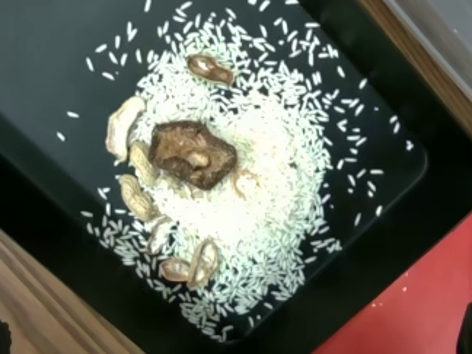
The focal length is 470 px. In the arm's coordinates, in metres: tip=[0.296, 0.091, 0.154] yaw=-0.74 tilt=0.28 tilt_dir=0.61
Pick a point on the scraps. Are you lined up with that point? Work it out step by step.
Scraps: at (191, 152)
Where the gripper would land: (214, 179)
Offset right in the picture ~ -0.011 m
Offset up in the picture ~ 0.012 m
Picture right, in the arm's axes = (cos(yaw), sin(yaw)) = (cos(-0.74), sin(-0.74)) = (0.738, -0.674)
Picture up, in the arm's axes = (-sin(yaw), cos(yaw)) = (0.674, 0.738)
Move = offset right * picture right + offset up * picture up = -0.011 * (0.738, -0.674) + 0.012 * (0.674, 0.738) = (0.000, 0.016) m
Goal = tip + move = (0.296, 0.091) + (0.000, 0.016) = (0.296, 0.107) m
Length of the move = sqrt(0.000**2 + 0.016**2) = 0.016 m
Lined up (within 0.02 m)? 0.016 < 0.02, so yes
